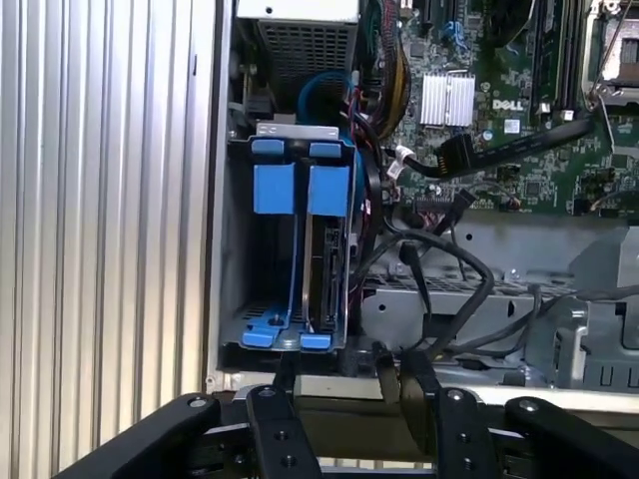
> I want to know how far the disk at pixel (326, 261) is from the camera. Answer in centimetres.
approximately 21.9 cm
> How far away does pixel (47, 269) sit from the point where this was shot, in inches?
approximately 14.7 in
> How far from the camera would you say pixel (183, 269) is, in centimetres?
approximately 37.5 cm
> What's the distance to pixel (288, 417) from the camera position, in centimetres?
approximately 9.7 cm
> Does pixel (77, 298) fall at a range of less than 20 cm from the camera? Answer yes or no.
no
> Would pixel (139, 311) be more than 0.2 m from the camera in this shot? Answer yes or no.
yes
